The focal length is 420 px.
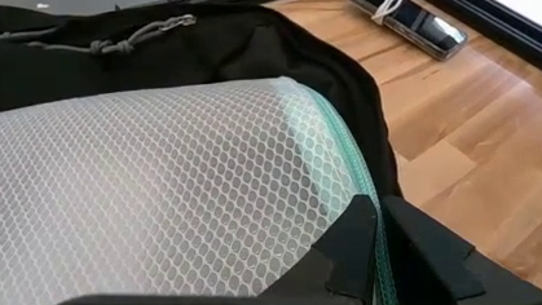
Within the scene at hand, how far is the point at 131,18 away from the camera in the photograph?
1.223 feet

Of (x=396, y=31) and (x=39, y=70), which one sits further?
(x=396, y=31)

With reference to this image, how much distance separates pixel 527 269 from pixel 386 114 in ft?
0.597

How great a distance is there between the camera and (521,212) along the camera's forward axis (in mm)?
327

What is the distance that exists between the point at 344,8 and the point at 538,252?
36.6 centimetres

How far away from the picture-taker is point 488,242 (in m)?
0.303

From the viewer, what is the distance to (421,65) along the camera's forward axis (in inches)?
18.14

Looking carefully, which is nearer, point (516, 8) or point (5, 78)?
point (5, 78)

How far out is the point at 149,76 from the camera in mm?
338

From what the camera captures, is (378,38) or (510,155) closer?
(510,155)

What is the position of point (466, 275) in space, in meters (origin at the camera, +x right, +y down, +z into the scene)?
(0.030, 0.019, 0.061)

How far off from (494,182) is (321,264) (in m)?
0.336

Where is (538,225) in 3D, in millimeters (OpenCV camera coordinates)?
(221, 61, 319)

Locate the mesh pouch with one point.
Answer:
(108, 185)

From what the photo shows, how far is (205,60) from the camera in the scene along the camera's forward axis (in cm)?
33.2

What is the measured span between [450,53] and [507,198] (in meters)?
0.212

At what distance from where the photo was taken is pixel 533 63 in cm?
49.3

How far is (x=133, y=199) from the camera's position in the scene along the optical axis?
0.156 metres
